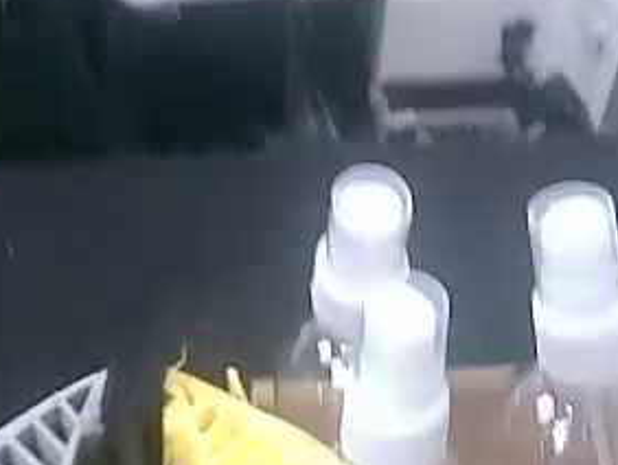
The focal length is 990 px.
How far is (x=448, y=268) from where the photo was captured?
1.471 ft

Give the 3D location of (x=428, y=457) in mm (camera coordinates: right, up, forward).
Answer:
(28, -54, 244)

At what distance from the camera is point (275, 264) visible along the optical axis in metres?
0.438

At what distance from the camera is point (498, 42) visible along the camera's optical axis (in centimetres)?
164.2

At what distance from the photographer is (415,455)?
242 millimetres

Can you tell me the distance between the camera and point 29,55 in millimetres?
633

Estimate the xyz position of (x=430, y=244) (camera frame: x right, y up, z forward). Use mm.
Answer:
(55, -5, 461)

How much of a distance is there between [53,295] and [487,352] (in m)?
0.180

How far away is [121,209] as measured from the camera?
18.33 inches

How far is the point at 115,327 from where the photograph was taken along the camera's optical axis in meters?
0.400

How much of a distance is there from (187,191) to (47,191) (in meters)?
0.068

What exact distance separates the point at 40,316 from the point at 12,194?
0.094 m

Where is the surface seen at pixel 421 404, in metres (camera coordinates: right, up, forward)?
(0.026, -0.040, 0.238)

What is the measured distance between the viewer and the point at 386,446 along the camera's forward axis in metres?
0.241

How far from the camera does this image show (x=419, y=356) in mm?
230
